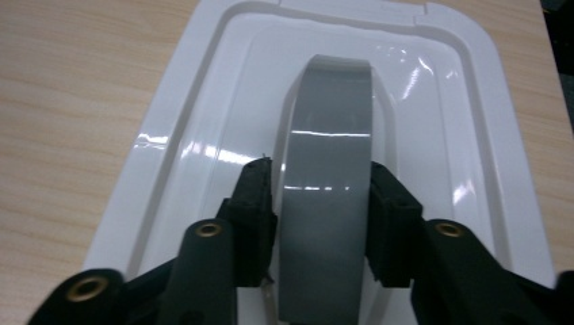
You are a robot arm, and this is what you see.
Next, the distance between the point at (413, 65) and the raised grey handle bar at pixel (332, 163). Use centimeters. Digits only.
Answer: 11.1
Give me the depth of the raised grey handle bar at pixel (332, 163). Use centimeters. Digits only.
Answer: 8.1
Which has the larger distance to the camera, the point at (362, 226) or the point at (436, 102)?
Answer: point at (436, 102)
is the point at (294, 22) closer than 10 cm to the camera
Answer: No
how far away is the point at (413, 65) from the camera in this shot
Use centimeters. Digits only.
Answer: 16.0
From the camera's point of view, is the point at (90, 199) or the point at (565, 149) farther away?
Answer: point at (565, 149)
